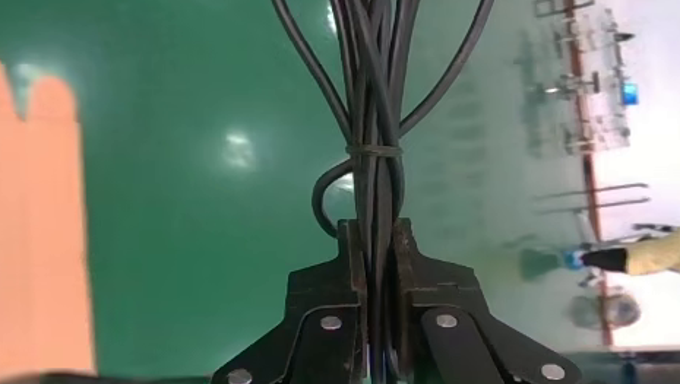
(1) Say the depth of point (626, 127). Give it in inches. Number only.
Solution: 197.5
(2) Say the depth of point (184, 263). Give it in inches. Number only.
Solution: 26.8
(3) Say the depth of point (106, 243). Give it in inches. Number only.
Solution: 23.4
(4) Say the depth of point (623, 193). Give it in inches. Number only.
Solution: 197.7
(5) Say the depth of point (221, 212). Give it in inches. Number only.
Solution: 29.4
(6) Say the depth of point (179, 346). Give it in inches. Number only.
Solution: 25.8
